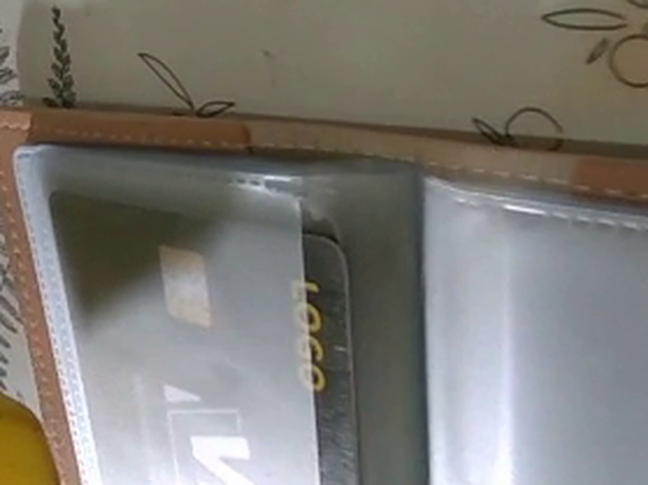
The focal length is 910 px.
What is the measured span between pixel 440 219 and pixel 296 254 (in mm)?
18

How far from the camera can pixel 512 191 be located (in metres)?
0.10

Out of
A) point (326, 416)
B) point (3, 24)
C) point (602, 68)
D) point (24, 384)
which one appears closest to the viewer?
point (602, 68)

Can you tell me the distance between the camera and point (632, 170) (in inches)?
3.66

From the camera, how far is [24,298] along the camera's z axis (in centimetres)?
16.2

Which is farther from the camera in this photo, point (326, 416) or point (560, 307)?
point (326, 416)

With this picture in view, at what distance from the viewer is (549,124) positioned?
99 mm

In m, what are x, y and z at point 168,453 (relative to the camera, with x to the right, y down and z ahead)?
(-0.025, 0.034, 0.141)

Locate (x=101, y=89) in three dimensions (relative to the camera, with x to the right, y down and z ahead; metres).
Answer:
(-0.035, -0.024, 0.138)

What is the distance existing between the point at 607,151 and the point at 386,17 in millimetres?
28

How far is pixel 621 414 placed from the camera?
9.5cm

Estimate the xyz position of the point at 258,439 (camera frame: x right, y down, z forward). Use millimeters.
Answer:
(-9, 28, 127)

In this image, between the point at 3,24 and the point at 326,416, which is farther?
the point at 3,24

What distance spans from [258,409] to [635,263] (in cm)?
5.5

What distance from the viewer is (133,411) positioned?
0.14m

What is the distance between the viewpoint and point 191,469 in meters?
0.14

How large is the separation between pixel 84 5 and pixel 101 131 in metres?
0.02

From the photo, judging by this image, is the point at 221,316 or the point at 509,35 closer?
the point at 509,35

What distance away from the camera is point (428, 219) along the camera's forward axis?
0.10m

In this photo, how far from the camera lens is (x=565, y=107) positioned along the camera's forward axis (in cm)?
9.8

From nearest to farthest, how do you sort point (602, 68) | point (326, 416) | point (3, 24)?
point (602, 68) < point (326, 416) < point (3, 24)

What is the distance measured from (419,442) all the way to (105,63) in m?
0.07
